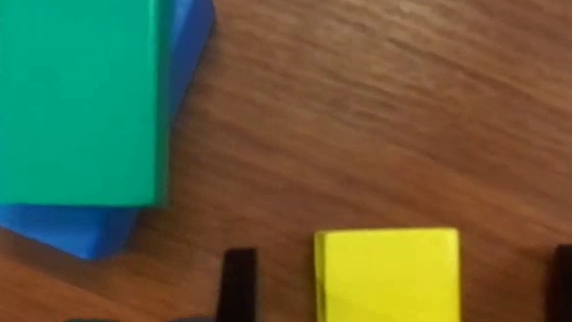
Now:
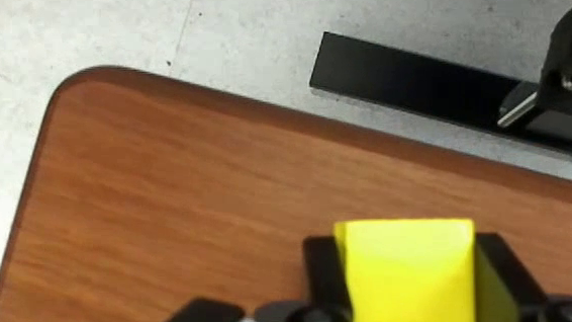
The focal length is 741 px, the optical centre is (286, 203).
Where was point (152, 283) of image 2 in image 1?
out of view
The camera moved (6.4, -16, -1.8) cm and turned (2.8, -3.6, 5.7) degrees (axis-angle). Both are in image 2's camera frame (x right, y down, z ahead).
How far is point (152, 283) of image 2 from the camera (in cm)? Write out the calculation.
In image 1: out of view, so can't triangulate
Estimated depth ≈ 20.1 cm
